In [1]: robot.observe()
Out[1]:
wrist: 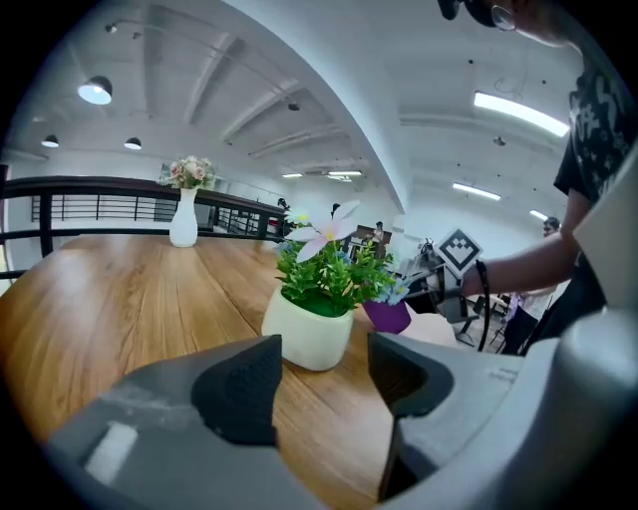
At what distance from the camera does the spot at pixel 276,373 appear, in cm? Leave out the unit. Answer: 7.8
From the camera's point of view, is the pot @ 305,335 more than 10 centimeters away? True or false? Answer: true
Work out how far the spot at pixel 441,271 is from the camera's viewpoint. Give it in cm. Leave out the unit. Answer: 21.1
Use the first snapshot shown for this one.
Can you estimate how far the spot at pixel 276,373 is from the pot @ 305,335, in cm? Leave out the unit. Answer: 8.6
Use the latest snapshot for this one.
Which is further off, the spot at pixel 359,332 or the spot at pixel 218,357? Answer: spot at pixel 359,332
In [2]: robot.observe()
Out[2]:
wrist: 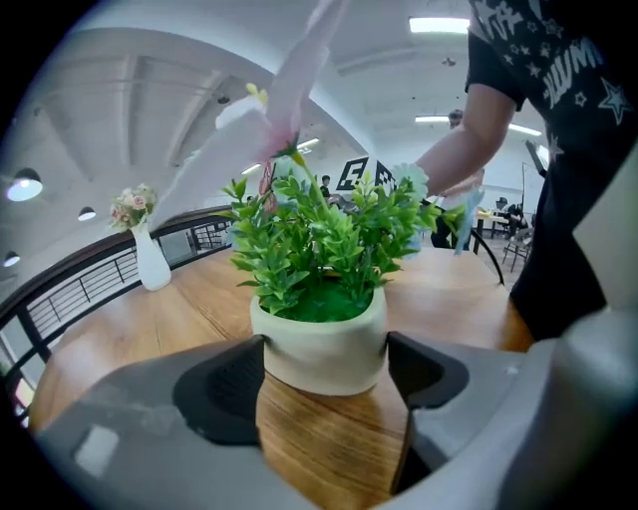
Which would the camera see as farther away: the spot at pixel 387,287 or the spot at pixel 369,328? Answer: spot at pixel 387,287
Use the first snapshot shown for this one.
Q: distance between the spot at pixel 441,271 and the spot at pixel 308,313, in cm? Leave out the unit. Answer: 22.2
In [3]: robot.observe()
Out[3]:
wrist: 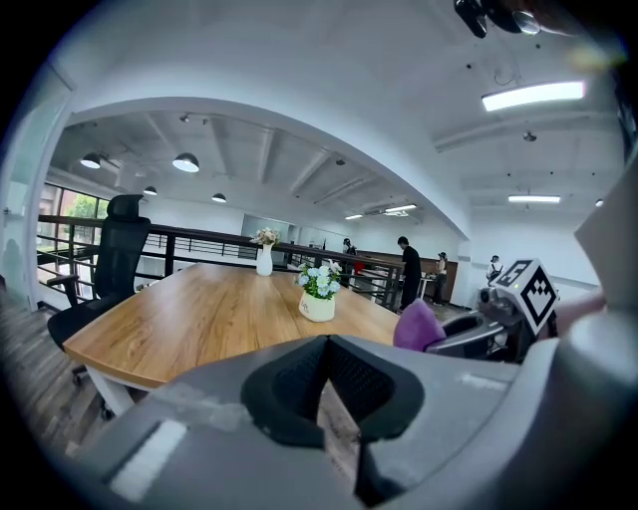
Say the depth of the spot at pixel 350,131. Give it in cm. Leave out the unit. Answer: 133.7
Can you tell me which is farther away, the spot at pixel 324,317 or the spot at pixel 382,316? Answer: spot at pixel 382,316
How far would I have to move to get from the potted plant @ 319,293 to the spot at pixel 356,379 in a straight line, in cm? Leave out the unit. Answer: 38.6
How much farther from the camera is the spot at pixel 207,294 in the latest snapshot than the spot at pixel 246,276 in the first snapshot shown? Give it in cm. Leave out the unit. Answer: 10.1
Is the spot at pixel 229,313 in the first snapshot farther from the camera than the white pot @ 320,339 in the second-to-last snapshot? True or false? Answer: true
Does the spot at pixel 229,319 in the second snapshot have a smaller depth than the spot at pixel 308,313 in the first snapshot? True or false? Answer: false
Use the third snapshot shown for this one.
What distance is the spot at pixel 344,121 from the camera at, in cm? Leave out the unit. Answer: 129.9
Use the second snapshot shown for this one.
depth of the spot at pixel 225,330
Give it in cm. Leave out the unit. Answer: 18.0
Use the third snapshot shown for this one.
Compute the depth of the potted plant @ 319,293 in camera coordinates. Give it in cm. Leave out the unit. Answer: 45.4
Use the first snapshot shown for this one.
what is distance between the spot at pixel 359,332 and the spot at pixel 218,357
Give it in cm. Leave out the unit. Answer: 26.3
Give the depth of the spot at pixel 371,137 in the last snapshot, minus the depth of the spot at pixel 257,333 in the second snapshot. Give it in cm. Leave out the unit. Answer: 137.7
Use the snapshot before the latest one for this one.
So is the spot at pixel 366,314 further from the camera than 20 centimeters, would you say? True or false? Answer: false
